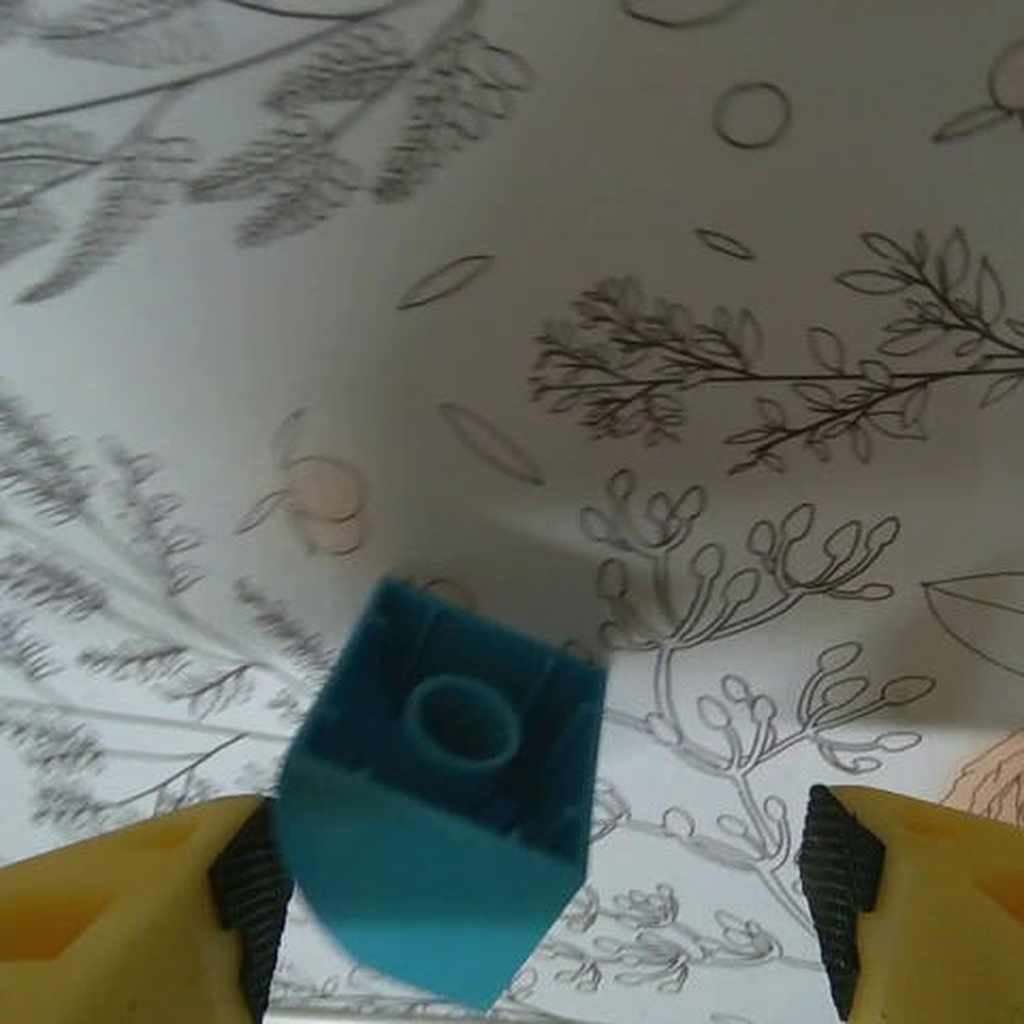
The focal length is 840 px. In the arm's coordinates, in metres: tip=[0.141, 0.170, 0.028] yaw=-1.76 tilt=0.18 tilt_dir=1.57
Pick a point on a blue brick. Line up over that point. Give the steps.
Blue brick: pixel (436, 784)
Spot straight below the gripper: (545, 828)
Gap right in the picture ≈ -0.011 m
Gap up in the picture ≈ 0.010 m
Picture right, in the arm's axes = (cos(yaw), sin(yaw)) = (cos(-1.76), sin(-1.76)) = (-0.188, -0.982)
Picture up, in the arm's axes = (-sin(yaw), cos(yaw)) = (0.982, -0.188)
Move = gap right × picture right + gap up × picture up = -0.011 × (-0.188, -0.982) + 0.010 × (0.982, -0.188) = (0.012, 0.009) m
Target = tip + move = (0.141, 0.170) + (0.012, 0.009) = (0.153, 0.179) m
Length of the move = √(0.012² + 0.009²) = 0.015 m
Lined up before moving (within 0.02 m)? 0.015 < 0.02, so yes
